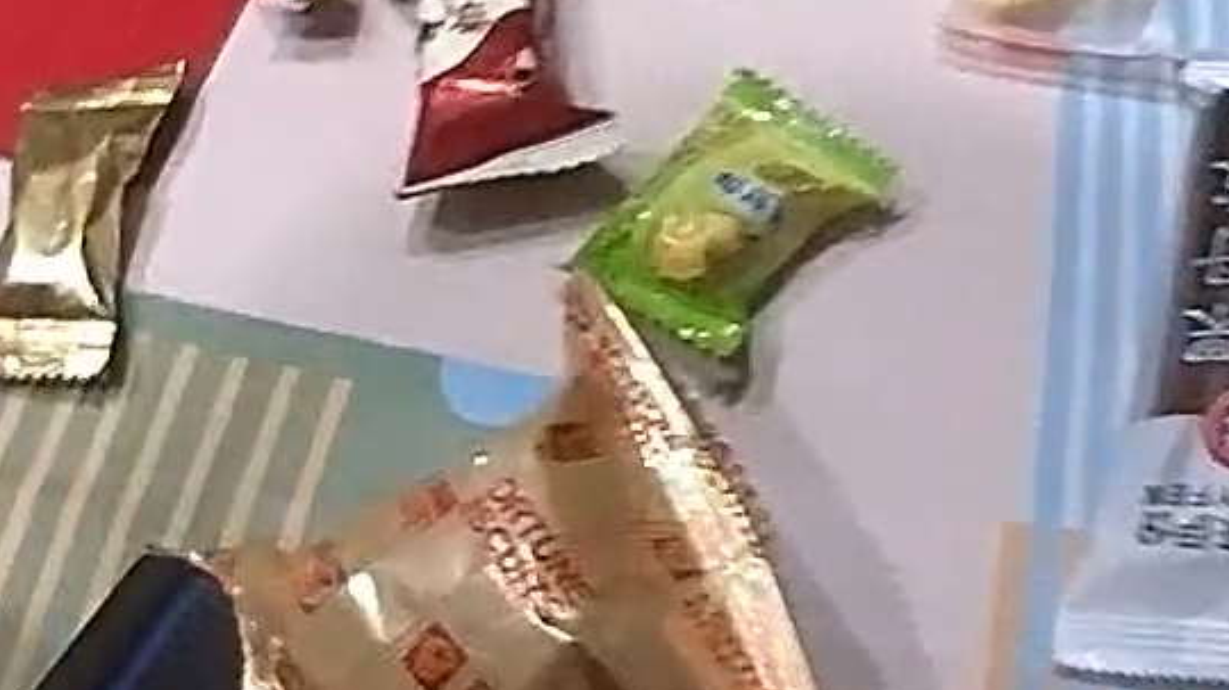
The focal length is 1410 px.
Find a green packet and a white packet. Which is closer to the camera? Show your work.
Green packet: pixel (765, 178), depth ≈ 20.3 cm
White packet: pixel (1184, 579), depth ≈ 17.1 cm
Compare the depths: 17.1 < 20.3
Answer: white packet
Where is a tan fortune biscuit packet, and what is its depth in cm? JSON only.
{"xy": [563, 609], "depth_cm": 13.4}
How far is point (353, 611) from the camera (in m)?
0.139
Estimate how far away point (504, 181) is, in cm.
21.6
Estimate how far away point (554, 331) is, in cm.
20.0
